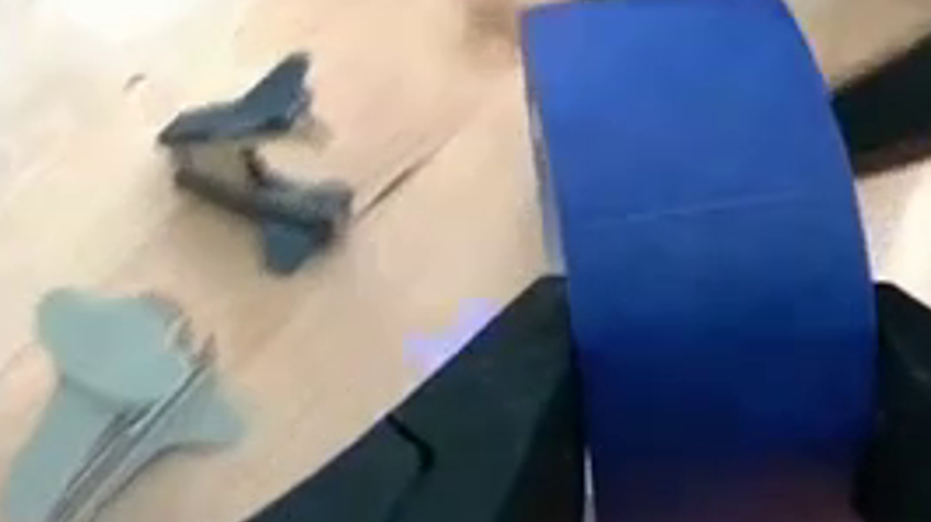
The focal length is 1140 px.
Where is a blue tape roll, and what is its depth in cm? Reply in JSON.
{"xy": [708, 246], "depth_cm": 9.2}
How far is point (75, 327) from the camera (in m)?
0.24
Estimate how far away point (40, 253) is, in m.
0.30
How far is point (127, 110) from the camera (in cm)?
34.5
